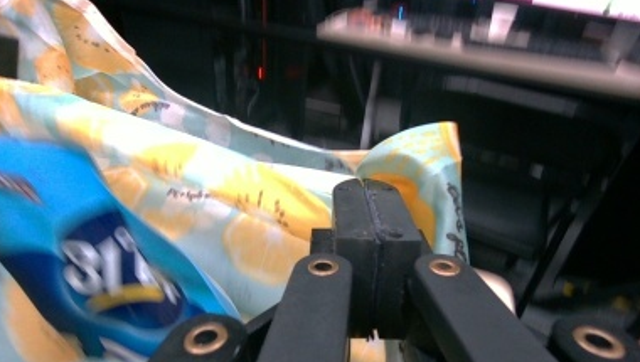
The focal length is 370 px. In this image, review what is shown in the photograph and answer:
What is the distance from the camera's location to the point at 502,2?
4.019ft

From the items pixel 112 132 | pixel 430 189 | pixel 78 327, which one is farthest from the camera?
pixel 78 327

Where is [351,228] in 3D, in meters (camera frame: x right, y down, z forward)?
(0.007, 0.011, 0.084)

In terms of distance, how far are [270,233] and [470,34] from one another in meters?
1.315

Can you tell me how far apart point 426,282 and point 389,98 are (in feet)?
5.398

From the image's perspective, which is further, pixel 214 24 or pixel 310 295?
pixel 214 24

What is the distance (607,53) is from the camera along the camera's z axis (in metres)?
1.151

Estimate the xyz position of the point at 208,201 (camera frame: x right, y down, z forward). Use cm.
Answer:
(-4.2, 0.8, 14.1)

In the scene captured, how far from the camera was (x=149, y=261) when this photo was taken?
0.156m

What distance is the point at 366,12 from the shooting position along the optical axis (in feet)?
4.487

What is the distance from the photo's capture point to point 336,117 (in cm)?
224.2

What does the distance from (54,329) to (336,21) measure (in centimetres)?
123.2

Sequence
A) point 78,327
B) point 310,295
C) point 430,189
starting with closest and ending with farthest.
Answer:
point 310,295 < point 430,189 < point 78,327

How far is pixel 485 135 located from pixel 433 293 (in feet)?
2.702

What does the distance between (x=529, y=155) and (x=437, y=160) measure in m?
0.798

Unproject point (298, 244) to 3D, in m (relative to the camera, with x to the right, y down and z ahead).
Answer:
(-0.007, 0.022, 0.126)

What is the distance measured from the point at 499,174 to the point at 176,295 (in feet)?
3.602

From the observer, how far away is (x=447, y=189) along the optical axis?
0.117 meters

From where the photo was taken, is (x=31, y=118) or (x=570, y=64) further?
(x=570, y=64)

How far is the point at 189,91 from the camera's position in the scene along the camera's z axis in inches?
61.96

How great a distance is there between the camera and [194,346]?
5.5 centimetres

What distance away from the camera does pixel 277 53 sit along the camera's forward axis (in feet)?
6.407

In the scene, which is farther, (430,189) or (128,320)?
(128,320)
